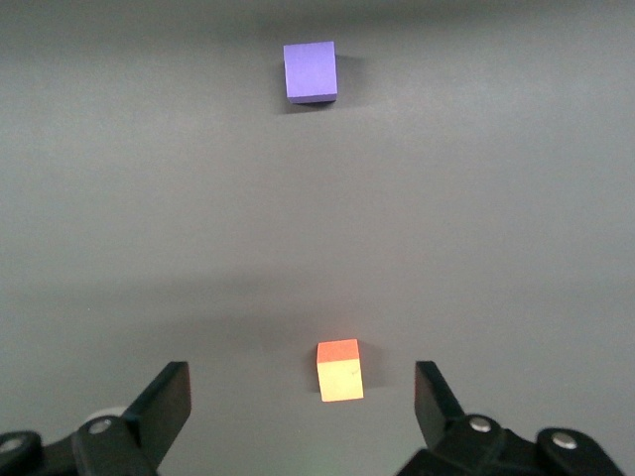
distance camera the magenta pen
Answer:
I don't see any magenta pen in this image.
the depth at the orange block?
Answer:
About 54.6 centimetres from the camera.
